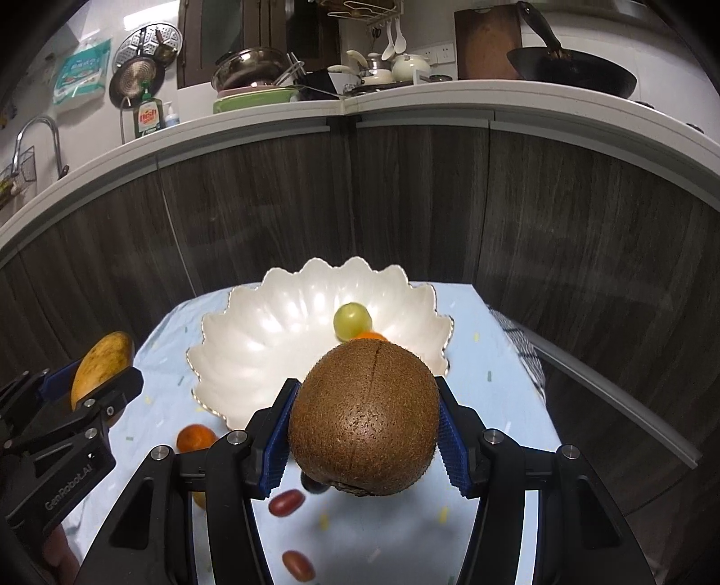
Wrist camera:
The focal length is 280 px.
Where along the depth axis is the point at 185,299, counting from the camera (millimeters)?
534 millimeters.
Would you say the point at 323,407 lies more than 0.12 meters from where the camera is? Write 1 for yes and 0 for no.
0
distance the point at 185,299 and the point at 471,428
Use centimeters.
63.7 centimeters.
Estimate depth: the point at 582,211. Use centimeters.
26.3 centimeters.
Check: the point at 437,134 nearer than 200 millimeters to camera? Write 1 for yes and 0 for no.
0
